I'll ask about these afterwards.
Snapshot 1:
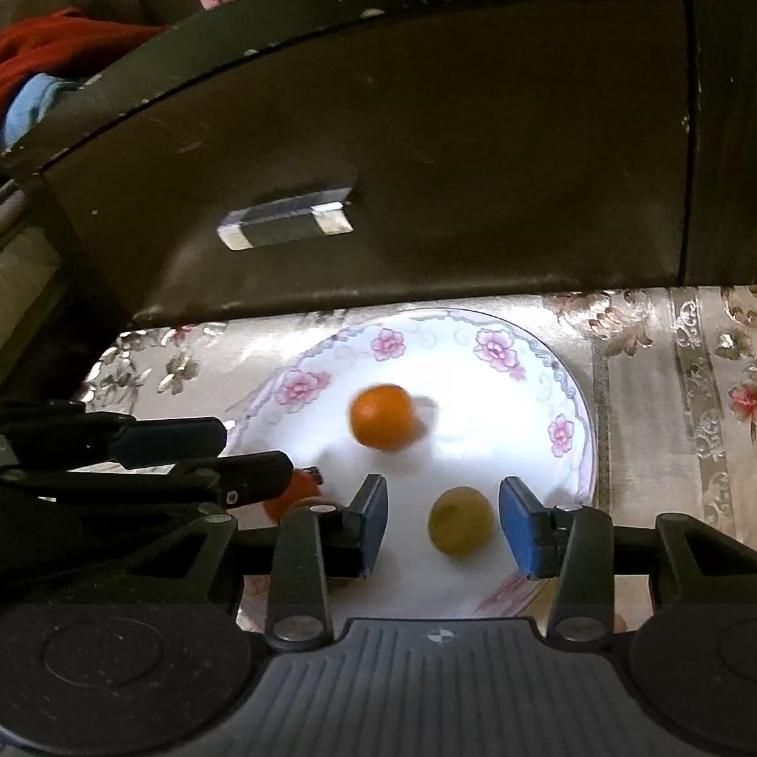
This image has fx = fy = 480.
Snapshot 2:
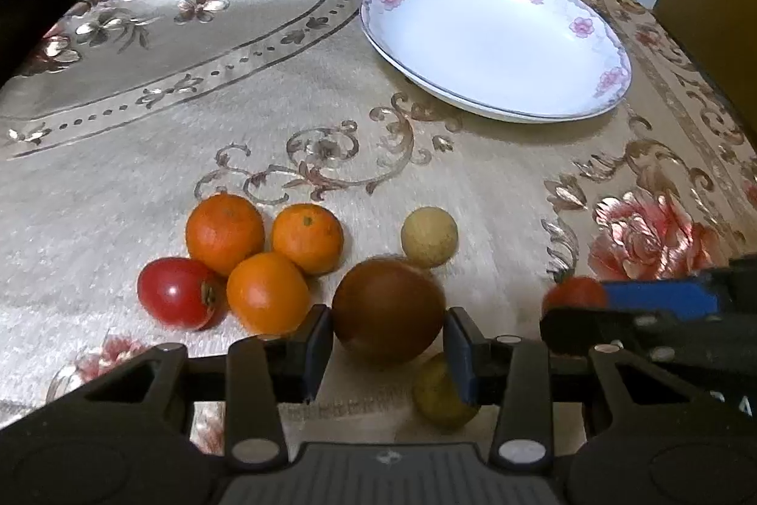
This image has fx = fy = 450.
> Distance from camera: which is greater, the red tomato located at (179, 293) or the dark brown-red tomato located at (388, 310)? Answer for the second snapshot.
red tomato
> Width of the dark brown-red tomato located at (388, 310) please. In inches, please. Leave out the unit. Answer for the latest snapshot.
1.4
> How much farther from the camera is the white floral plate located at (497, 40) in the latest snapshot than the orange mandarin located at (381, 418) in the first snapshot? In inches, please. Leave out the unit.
3.0
